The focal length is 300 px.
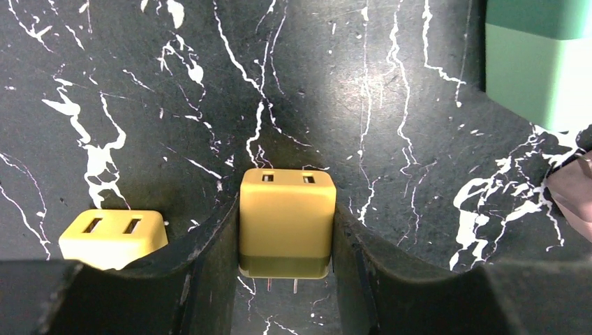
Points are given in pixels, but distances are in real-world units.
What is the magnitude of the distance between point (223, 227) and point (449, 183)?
11.8 cm

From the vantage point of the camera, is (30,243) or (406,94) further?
(30,243)

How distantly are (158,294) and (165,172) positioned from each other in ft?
0.325

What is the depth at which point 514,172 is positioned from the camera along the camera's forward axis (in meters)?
0.155

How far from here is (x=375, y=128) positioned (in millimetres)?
137

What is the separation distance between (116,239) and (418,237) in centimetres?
15.8

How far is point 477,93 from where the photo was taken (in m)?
0.131

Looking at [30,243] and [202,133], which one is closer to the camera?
[202,133]

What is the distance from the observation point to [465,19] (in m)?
0.116

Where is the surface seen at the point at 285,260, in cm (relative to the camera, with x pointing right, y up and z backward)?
(-0.2, -3.9, -12.9)

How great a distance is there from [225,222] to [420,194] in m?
0.104

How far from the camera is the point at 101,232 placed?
13.6 centimetres

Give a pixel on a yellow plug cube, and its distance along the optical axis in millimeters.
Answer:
(285, 223), 125 millimeters

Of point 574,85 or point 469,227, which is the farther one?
point 469,227

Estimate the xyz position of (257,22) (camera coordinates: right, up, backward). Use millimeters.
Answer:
(-12, 55, -112)

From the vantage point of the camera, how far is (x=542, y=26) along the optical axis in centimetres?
8.8

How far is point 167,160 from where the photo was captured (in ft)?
0.458

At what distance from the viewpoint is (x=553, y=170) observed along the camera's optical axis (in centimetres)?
15.5
